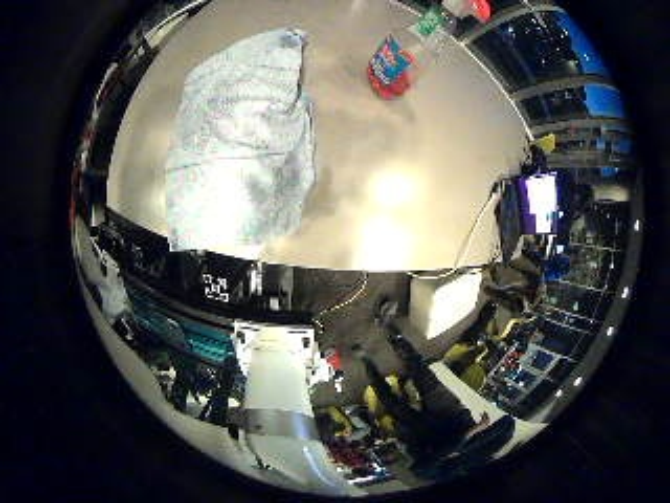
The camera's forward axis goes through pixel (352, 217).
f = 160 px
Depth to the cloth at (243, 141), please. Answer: About 20.0 centimeters
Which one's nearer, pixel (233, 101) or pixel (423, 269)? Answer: Pixel (233, 101)
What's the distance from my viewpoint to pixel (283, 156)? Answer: About 22.9 centimeters
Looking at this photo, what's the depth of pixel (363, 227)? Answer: About 29.1 centimeters
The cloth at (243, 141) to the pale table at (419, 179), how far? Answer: About 34.1 centimeters
